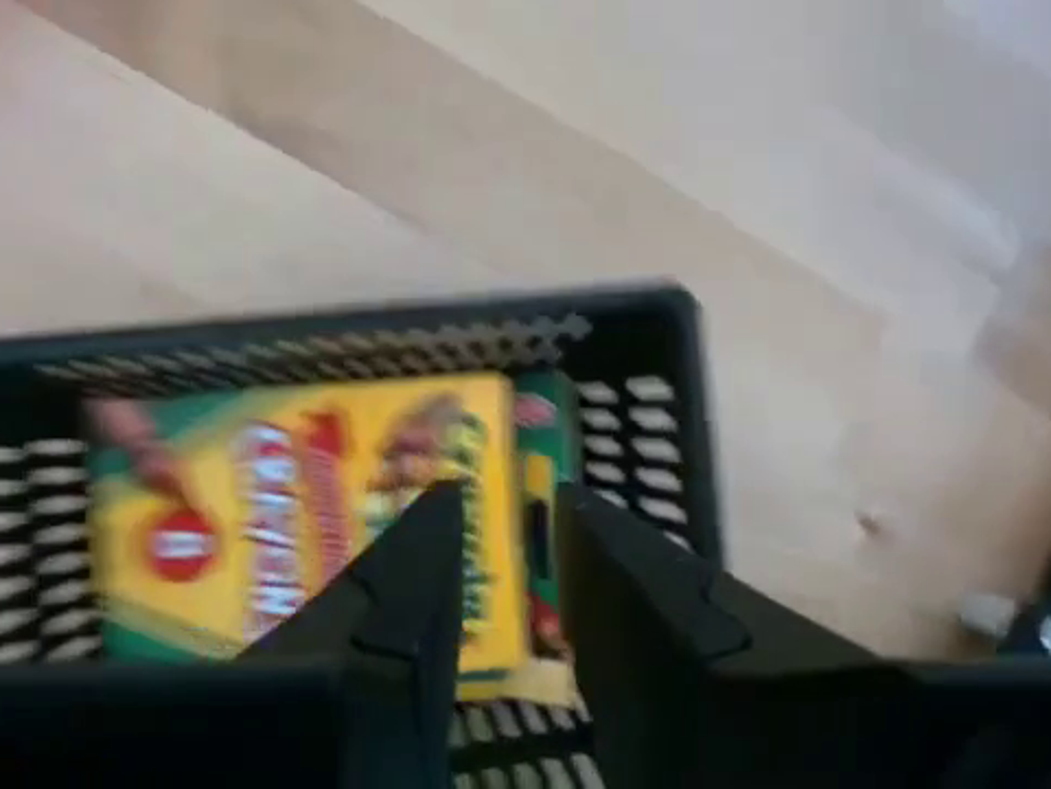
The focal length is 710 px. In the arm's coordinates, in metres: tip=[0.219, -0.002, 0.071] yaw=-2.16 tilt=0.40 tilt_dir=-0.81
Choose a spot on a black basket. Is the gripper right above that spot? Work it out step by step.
Black basket: at (3, 386)
Going straight down, the gripper lands at: (459, 467)
Offset right in the picture: about -0.096 m
Offset up in the picture: about 0.020 m
Picture right, in the arm's axes = (cos(yaw), sin(yaw)) = (cos(-2.16), sin(-2.16)) = (-0.556, -0.831)
Picture up, in the arm's axes = (-sin(yaw), cos(yaw)) = (0.831, -0.556)
Move = offset right * picture right + offset up * picture up = -0.096 * (-0.556, -0.831) + 0.020 * (0.831, -0.556) = (0.070, 0.069) m
Target = tip + move = (0.219, -0.002) + (0.070, 0.069) = (0.289, 0.067) m
Length of the move = sqrt(0.070^2 + 0.069^2) = 0.098 m
Lined up (within 0.02 m)? 0.098 >= 0.02, so no
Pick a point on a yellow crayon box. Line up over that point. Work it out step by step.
Yellow crayon box: at (257, 481)
Going straight down, the gripper lands at: (459, 467)
Offset right in the picture: about -0.050 m
Offset up in the picture: about -0.001 m
Picture right, in the arm's axes = (cos(yaw), sin(yaw)) = (cos(-2.16), sin(-2.16)) = (-0.556, -0.831)
Picture up, in the arm's axes = (-sin(yaw), cos(yaw)) = (0.831, -0.556)
Move = offset right * picture right + offset up * picture up = -0.050 * (-0.556, -0.831) + (-0.001) * (0.831, -0.556) = (0.027, 0.042) m
Target = tip + move = (0.219, -0.002) + (0.027, 0.042) = (0.246, 0.040) m
Length of the move = sqrt(0.027^2 + 0.042^2) = 0.050 m
Lined up before moving (within 0.02 m)? 0.050 >= 0.02, so no
